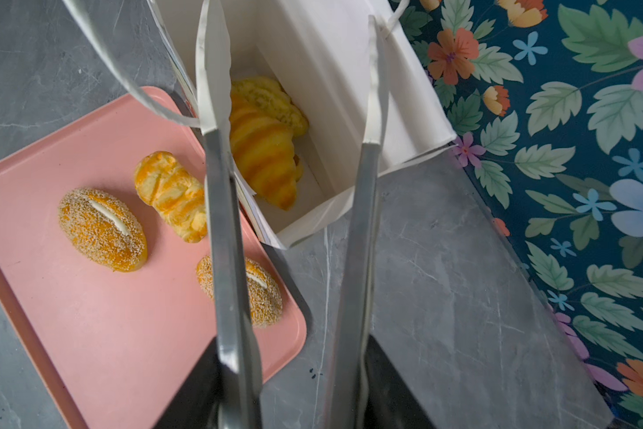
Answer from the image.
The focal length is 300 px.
As far as I can tell, the pink tray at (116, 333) is 35.2 cm from the camera.
As far as I can tell, the pastry at (101, 228) is 32.2 cm from the camera.
Measured against the claw, the pastry at (101, 228) lies left.
The sideways correction needed to align the end effector with the pink tray is 20.4 cm left.
